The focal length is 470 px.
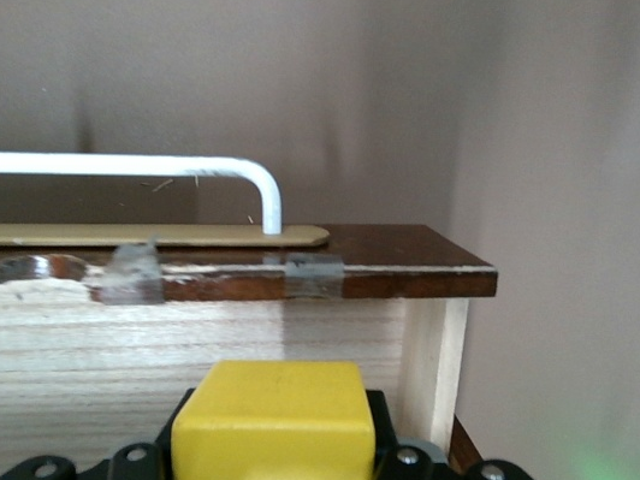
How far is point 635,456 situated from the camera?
45.3 centimetres

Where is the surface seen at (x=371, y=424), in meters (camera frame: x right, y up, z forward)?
(0.013, -0.048, 0.120)

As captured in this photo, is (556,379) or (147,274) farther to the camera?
(556,379)

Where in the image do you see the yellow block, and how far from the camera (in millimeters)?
(271, 444), 116 millimeters

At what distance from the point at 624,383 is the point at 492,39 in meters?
0.332

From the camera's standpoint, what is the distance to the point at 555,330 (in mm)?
401

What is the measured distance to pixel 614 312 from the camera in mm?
402

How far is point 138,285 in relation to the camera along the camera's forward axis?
0.503 feet

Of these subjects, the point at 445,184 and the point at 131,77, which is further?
the point at 445,184

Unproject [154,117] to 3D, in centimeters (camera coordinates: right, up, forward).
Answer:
(-11.4, 8.5, 32.0)

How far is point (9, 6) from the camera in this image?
0.960 feet

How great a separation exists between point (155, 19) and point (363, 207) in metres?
0.191

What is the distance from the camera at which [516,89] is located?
13.31 inches

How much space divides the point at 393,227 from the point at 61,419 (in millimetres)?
197

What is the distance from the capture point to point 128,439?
246 millimetres

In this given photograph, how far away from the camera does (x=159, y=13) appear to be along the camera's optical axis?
30.2 centimetres

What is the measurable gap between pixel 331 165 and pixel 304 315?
0.465ft

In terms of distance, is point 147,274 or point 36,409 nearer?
point 147,274
